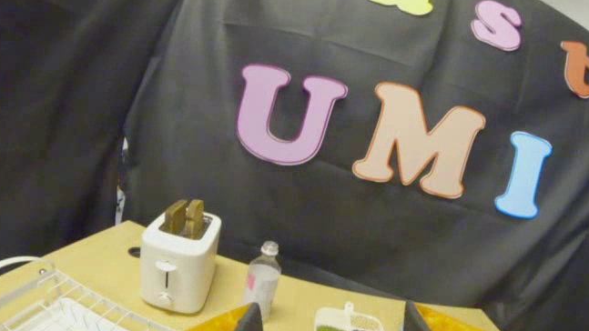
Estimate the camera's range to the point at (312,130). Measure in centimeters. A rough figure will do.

About 82 cm.

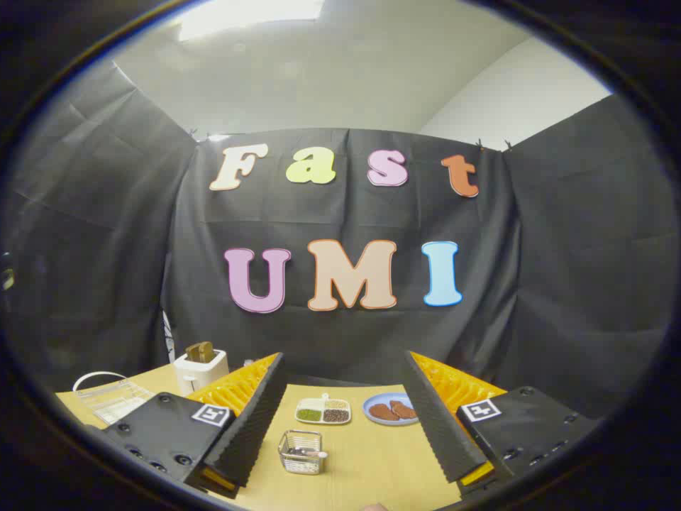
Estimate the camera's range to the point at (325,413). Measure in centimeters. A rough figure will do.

About 50 cm.

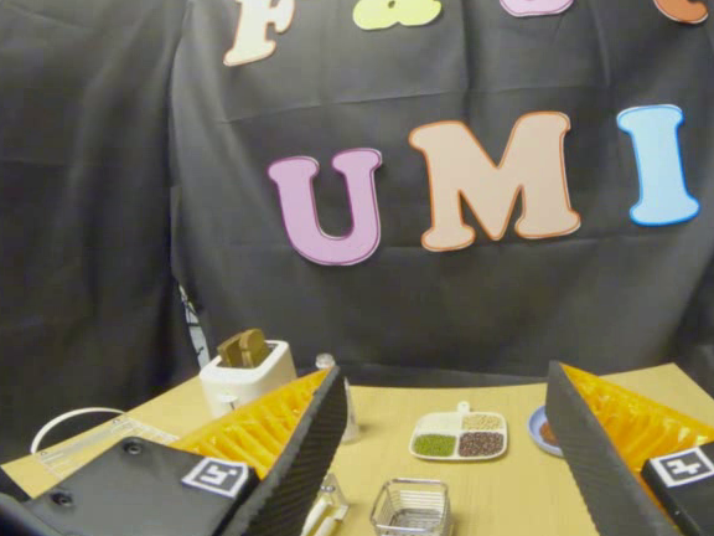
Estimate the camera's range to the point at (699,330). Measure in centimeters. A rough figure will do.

About 65 cm.

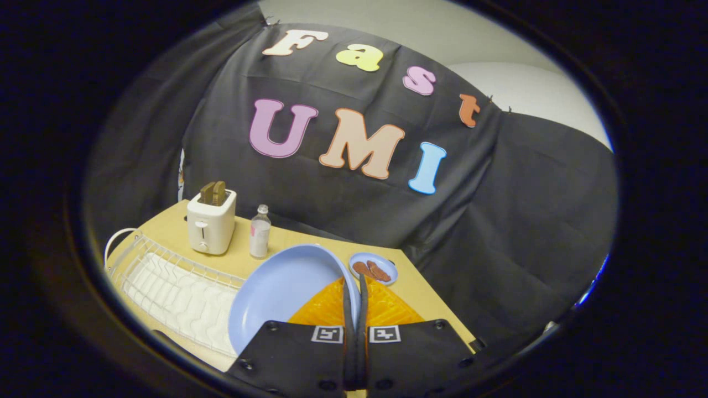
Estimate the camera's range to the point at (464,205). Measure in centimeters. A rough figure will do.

About 98 cm.

